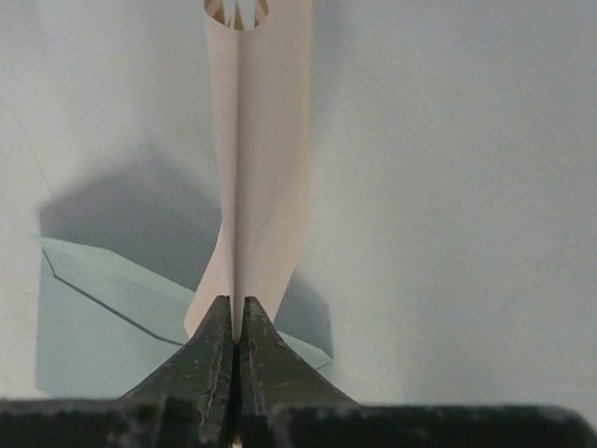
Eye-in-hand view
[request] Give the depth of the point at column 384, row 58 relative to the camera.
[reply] 9.4 inches
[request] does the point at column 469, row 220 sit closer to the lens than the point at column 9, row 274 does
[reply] Yes
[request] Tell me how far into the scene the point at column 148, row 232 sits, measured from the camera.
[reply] 12.1 inches
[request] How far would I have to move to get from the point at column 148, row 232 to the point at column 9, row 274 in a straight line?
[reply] 5.7 inches
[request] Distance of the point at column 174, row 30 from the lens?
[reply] 11.2 inches
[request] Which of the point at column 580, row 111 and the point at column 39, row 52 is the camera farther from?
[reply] The point at column 39, row 52
